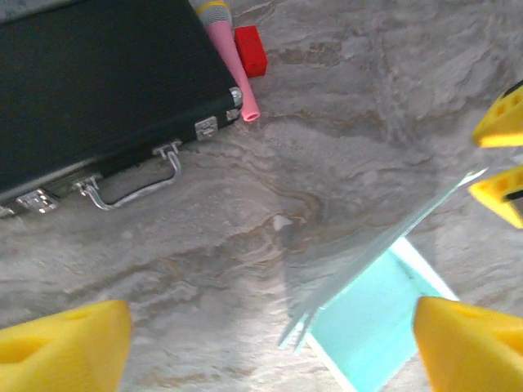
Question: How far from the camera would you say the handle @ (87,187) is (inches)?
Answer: Roughly 13.7 in from the viewpoint.

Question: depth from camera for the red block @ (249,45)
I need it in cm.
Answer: It's about 42.1 cm away.

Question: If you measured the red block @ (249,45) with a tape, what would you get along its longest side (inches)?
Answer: It's about 2.6 in long.

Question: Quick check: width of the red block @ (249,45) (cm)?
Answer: It's about 3.2 cm across.

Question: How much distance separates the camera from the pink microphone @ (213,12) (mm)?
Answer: About 412 mm.

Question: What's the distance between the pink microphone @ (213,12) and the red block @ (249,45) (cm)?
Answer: Roughly 6.1 cm in a straight line.

